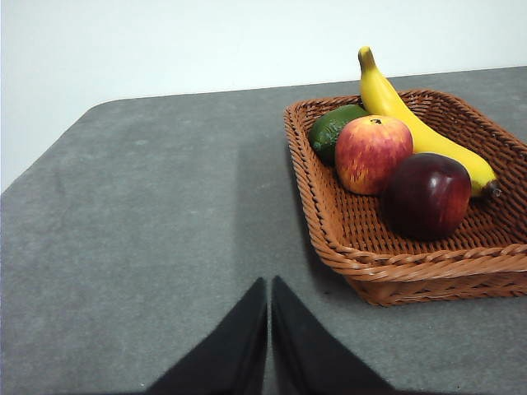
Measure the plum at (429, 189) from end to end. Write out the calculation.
Real size ≈ 6.6 cm
Endpoints: (408, 237), (444, 156)
Apparent size = √((444 − 408)² + (237 − 156)²) = 89 px
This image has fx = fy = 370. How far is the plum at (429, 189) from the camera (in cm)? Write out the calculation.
Distance = focal length × real size / apparent size = 370 × 6.6 / 89 = 27.4 cm
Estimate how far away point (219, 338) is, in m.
0.084
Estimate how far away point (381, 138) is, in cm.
31.8
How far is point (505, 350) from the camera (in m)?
0.225
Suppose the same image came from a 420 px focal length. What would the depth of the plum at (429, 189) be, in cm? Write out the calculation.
Distance = focal length × real size / apparent size = 420 × 6.6 / 89 = 31.1 cm
